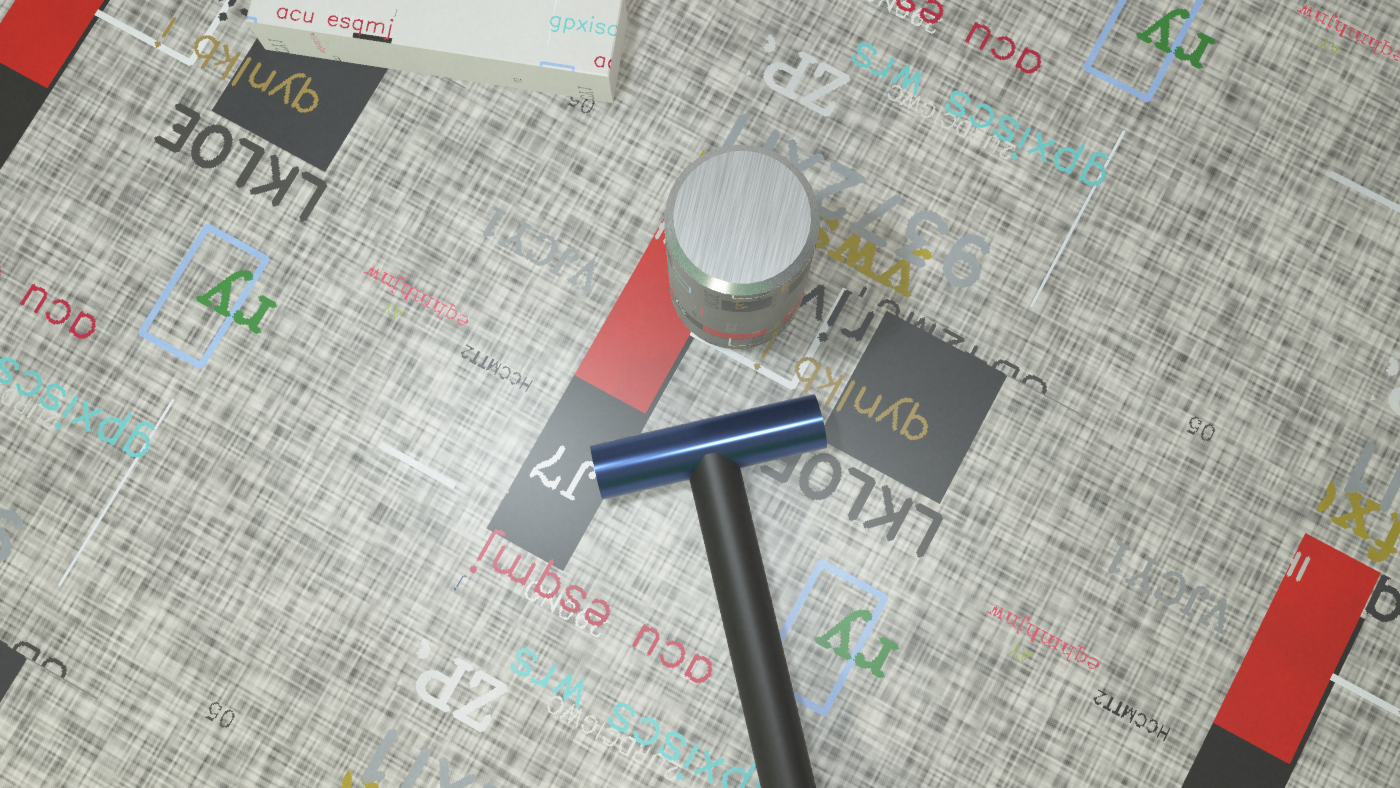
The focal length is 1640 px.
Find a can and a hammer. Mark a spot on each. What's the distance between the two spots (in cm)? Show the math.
Can: pixel (739, 244), depth ≈ 69.1 cm
Hammer: pixel (733, 551), depth ≈ 76.5 cm
Offset in the image plane ≈ 13.6 cm
Depth offset = 76.5 − 69.1 = 7.4 cm
Straight-line distance = √(offset in the image plane² + depth offset²) = √(13.6² + 7.4²) = 15.5 cm
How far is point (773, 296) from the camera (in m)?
0.706
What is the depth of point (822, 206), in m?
0.820
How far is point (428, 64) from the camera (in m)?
0.817
